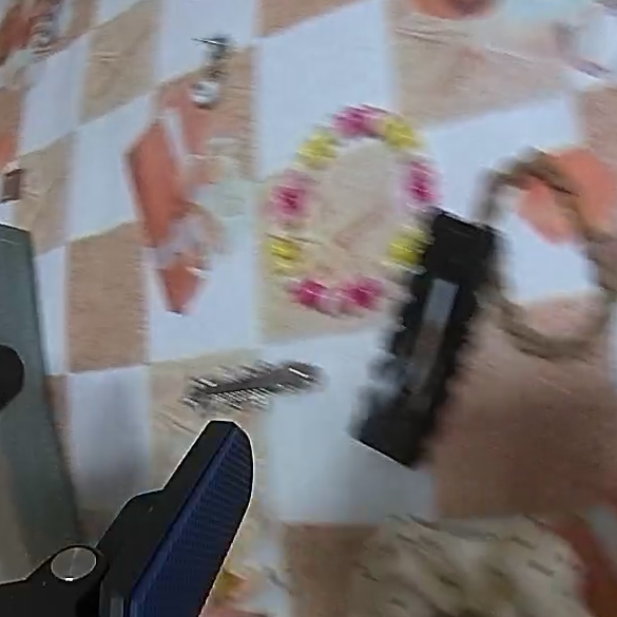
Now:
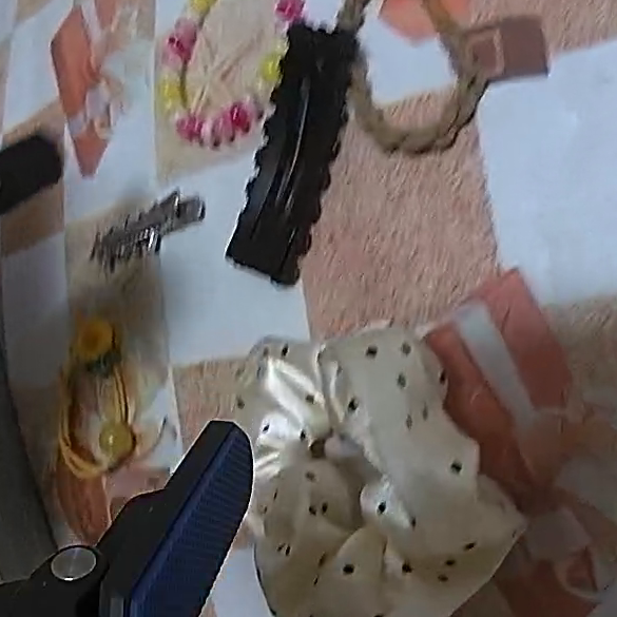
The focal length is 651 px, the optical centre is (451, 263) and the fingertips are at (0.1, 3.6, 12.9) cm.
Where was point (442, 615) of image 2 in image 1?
out of view
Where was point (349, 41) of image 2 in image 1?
[488, 236]
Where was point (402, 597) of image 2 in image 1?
out of view
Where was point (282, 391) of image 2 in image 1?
[417, 574]
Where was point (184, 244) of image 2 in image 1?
[297, 409]
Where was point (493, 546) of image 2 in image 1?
out of view
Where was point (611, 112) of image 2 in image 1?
out of view
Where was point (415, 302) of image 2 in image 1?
[546, 494]
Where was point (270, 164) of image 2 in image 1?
[407, 353]
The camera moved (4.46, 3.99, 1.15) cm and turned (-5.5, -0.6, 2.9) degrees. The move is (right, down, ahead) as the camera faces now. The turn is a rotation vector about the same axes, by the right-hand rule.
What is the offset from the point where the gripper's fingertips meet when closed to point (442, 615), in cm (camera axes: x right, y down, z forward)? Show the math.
Match in image 1: out of view, so can't triangulate
Depth ≈ 13.6 cm
Right of the camera ≈ -0.2 cm
Down from the camera ≈ 8.2 cm
Offset = (right, down, depth) − fingertips = (-0.2, 8.2, 13.6) − (0.1, 3.6, 12.9) = (-0.3, 4.6, 0.7) cm
Between the fingers? no
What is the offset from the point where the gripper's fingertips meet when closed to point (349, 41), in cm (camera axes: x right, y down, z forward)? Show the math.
Match in image 1: (488, 236)
Lens distortion: small
Without the rotation = (488, 236) rotated by (5.5, 0.6, -2.9) degrees = (492, 171)
Disparity in x = 492 − 349 = 143 px
Pixels from centre = 492 − 451 = 41 px
Depth = (focal length × move right − pixels from centre × move ahead) ÷ disparity = (651 × 4.46 − 41 × 1.15) ÷ 143 = (2903.46 − 47.15) ÷ 143 = 2856.31 ÷ 143 = 20.0 cm
Right of the camera ≈ -3.3 cm
Down from the camera ≈ -7.1 cm
Offset = (right, down, depth) − fingertips = (-3.3, -7.1, 20.0) − (0.1, 3.6, 12.9) = (-3.4, -10.7, 7.1) cm
Between the fingers? no
